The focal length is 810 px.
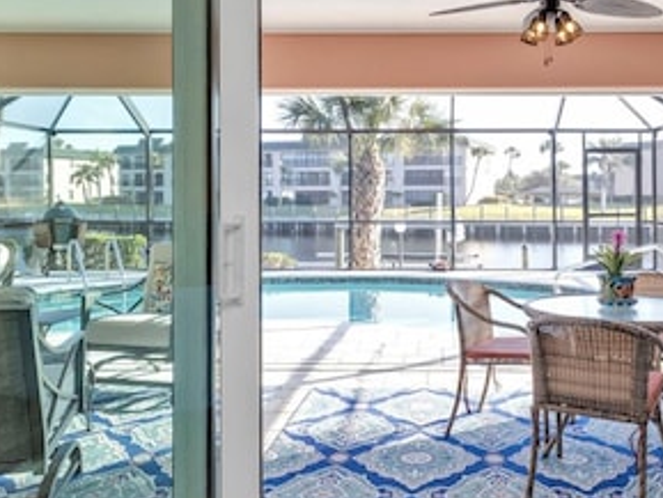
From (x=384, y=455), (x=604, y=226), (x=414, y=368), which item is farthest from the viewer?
(x=604, y=226)

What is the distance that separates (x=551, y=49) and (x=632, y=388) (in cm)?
383

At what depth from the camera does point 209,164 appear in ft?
7.79

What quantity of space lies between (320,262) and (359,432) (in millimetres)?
6056

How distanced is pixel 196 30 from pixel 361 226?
25.5 ft

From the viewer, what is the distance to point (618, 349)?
291cm

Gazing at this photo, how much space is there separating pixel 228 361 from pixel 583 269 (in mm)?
7685

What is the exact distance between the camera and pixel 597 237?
9.59 meters

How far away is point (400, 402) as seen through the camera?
488 centimetres

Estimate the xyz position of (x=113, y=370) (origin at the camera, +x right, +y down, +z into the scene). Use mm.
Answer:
(-635, 360, 2491)

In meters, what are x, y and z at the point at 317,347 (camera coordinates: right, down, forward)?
(-0.10, 0.83, 6.85)

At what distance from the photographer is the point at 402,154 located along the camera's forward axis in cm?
993

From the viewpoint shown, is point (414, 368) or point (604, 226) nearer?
point (414, 368)

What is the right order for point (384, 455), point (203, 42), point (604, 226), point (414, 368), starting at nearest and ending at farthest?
point (203, 42), point (384, 455), point (414, 368), point (604, 226)

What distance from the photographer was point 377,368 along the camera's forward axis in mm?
5929

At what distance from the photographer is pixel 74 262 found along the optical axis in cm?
250

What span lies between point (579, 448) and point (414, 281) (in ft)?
19.0

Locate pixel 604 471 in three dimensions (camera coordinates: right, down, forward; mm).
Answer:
(1236, 1007, 3530)

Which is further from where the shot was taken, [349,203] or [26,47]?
[349,203]

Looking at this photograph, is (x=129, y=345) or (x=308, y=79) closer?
(x=129, y=345)

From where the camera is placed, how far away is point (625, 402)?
2.92 metres

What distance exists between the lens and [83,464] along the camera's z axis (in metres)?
2.52

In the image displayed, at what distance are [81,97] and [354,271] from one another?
7774 mm
